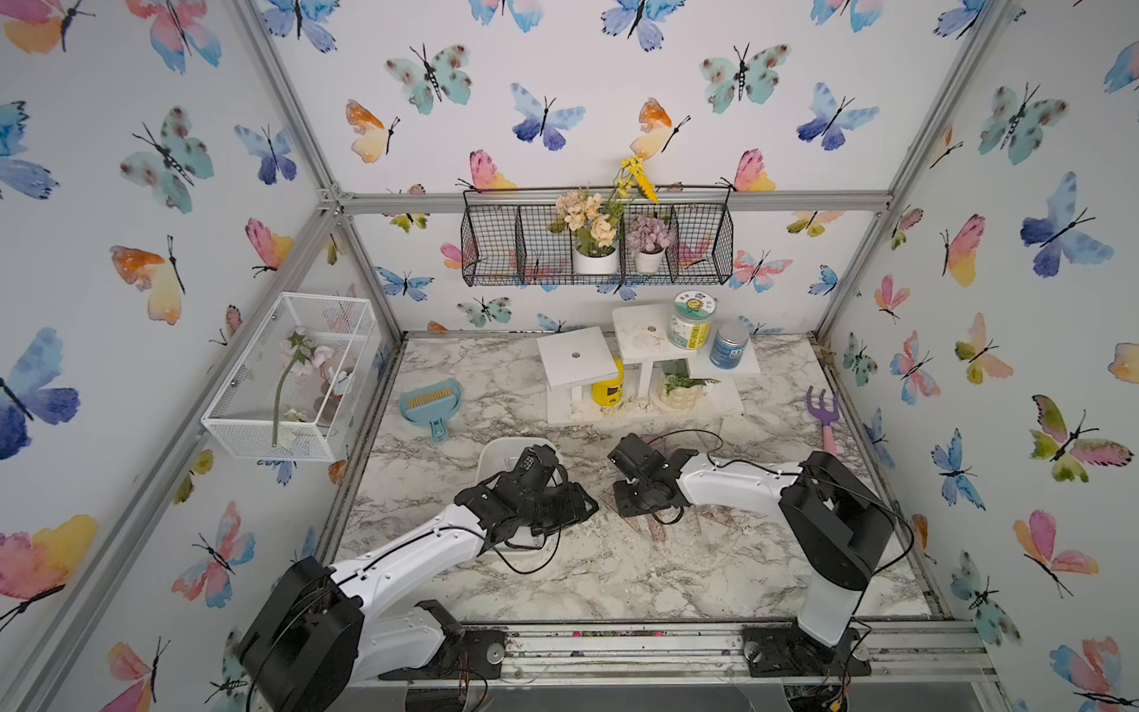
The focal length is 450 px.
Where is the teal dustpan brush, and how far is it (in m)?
(431, 404), 1.068 m
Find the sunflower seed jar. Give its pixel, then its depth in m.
(690, 330), 0.845 m
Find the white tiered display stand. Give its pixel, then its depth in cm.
(637, 375), 103.0 cm
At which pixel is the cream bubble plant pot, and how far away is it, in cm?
(681, 392), 100.4 cm
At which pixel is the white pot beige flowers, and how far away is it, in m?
(591, 257), 0.920 m
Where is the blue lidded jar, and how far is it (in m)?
(731, 338), 0.894 m
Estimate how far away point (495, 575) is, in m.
0.84
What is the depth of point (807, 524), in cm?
47.7
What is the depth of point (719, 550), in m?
0.87
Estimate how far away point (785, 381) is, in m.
1.14
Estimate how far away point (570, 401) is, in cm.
107.0
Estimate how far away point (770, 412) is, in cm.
107.6
